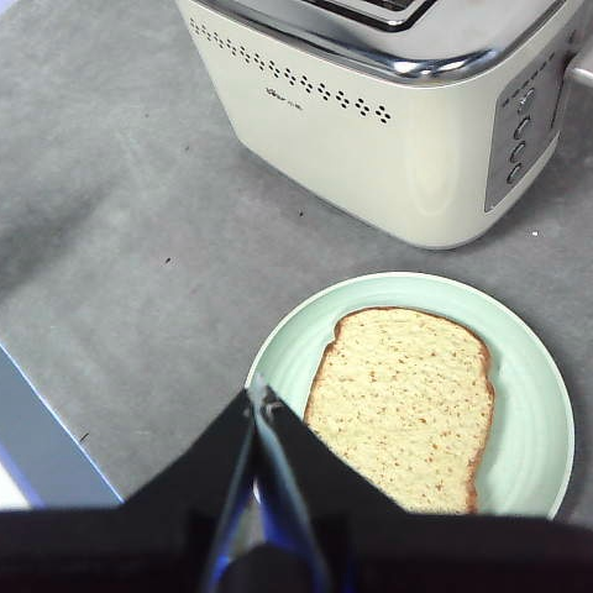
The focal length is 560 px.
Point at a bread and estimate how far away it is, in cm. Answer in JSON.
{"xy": [400, 398], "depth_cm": 35.4}
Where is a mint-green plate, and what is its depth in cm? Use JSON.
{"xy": [526, 462], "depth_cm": 33.4}
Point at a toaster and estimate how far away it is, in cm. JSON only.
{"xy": [414, 111], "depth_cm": 28.6}
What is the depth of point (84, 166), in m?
0.564
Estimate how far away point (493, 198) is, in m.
0.361
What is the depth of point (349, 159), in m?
0.363
